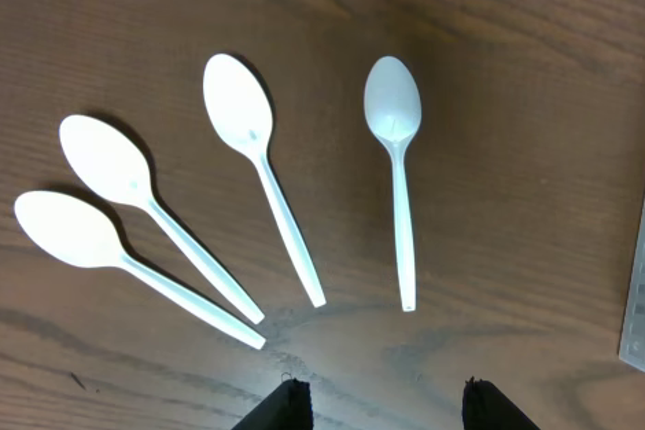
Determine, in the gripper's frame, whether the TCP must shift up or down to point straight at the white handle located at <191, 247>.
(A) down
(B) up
(A)
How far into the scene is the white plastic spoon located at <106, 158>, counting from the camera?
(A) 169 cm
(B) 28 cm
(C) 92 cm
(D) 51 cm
(B)
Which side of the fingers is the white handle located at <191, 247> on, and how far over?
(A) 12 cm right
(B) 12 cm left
(B)
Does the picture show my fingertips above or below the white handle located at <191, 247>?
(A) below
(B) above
(A)
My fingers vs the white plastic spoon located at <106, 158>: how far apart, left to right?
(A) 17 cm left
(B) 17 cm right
(A)
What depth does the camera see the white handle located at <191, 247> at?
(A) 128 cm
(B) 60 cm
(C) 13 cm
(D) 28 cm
(D)
